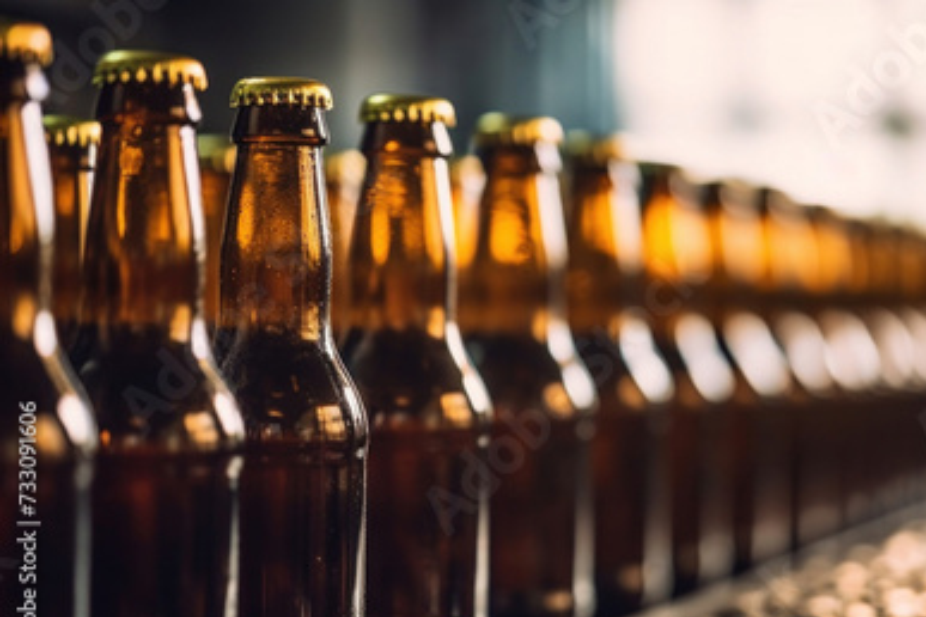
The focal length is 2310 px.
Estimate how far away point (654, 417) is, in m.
1.026
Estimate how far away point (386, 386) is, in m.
0.795
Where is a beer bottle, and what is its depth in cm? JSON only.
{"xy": [532, 388], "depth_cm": 90.8}
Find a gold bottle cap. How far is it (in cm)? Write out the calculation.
Location: (149, 68)
Endpoints: (96, 65), (206, 72)
Size in the image = √((206 - 96)² + (72 - 65)²) = 110 px
Real size ≈ 3.2 cm
Distance from the camera = focal length · real size / size in the image = 2310 · 3.2 / 110 = 67.2 cm
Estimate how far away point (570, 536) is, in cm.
91.3
